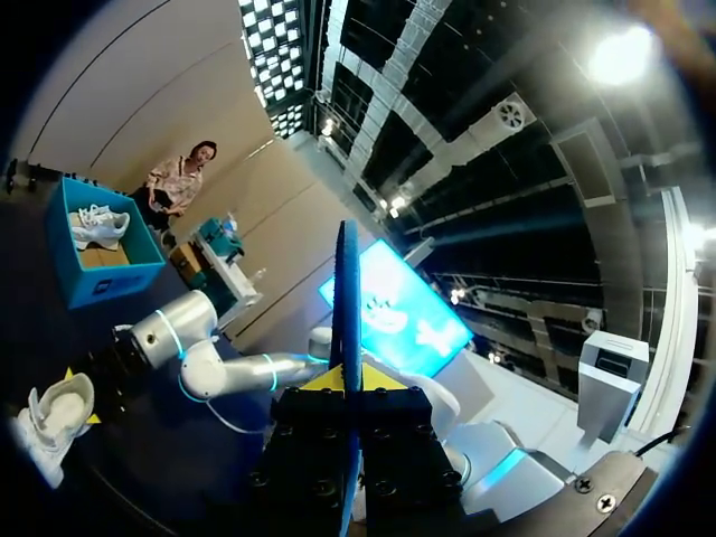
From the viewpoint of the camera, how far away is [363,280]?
1.77 metres

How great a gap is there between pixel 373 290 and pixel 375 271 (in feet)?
0.48

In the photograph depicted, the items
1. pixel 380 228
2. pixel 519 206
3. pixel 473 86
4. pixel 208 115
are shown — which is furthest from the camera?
pixel 380 228

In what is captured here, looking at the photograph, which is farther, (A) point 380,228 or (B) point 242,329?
(A) point 380,228

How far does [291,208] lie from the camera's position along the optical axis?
2.27 meters

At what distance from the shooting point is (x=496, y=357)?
19.822ft

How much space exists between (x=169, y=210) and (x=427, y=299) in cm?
219.2

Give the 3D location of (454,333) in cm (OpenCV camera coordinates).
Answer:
(69.6, 41.9, 152.4)

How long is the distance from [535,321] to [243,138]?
6.48m

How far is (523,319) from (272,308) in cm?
560.7

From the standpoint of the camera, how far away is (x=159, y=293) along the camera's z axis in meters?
0.64

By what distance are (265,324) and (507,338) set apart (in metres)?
6.45

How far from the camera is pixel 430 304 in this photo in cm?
162.0

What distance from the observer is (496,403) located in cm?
195.7

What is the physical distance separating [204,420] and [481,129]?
3.87 metres

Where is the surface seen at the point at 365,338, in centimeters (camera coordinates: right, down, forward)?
(6.9, 45.7, 164.6)

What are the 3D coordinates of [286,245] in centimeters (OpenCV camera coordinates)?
(-66.3, -27.7, 221.4)

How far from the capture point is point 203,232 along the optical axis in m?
1.58

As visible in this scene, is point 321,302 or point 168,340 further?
point 321,302

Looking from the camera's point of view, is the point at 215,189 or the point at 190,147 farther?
the point at 215,189

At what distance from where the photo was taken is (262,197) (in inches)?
89.23

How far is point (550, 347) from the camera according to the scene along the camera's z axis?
13.553ft

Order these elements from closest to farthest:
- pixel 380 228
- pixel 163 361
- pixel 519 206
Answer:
pixel 163 361 < pixel 519 206 < pixel 380 228
